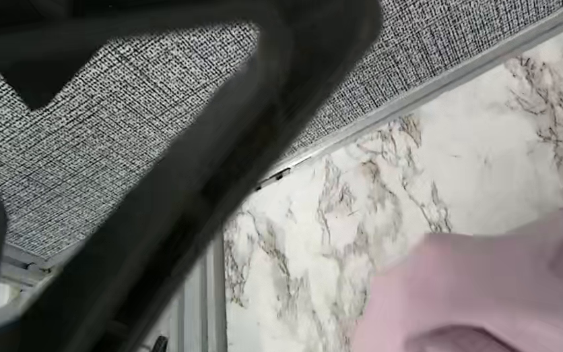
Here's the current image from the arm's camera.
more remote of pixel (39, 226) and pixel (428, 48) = pixel (39, 226)
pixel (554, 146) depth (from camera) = 34.2 centimetres
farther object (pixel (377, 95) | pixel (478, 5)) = pixel (377, 95)
